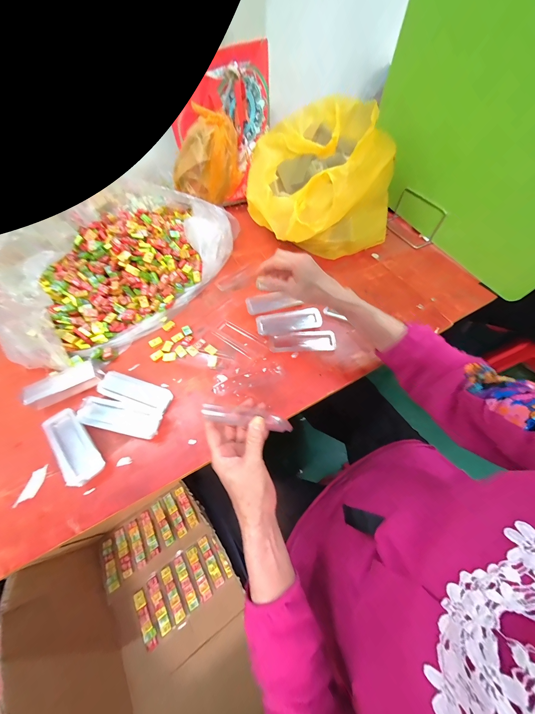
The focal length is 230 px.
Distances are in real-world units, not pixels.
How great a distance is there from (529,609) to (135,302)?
27.22 inches

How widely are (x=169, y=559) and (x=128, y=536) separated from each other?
14.6cm

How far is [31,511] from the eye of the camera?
1.205ft

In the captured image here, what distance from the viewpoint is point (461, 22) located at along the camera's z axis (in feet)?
0.847

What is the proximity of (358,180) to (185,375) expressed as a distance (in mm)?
529

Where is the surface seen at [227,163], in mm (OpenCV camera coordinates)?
(-113, -554, 658)

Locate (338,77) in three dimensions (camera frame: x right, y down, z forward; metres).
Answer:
(0.278, -1.094, 0.900)

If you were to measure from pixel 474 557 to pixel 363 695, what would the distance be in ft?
0.538

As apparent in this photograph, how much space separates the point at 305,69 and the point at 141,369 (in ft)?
4.400

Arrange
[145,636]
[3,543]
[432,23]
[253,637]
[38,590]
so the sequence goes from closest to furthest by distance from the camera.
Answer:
[253,637], [432,23], [3,543], [38,590], [145,636]

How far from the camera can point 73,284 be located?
538mm

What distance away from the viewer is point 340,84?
3.053 ft

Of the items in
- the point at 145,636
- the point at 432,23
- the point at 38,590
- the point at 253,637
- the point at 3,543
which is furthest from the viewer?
the point at 145,636

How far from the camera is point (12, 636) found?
0.438m

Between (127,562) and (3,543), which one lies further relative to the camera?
(127,562)

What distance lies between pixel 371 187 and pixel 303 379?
45.9cm

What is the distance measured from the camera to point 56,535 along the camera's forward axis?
34.9cm

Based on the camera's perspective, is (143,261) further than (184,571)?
No

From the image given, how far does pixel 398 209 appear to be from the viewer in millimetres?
691

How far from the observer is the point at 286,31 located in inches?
33.56

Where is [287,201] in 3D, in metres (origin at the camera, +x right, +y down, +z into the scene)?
(0.044, -0.343, 0.509)

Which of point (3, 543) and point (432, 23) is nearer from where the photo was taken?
point (432, 23)

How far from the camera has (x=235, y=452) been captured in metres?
0.318
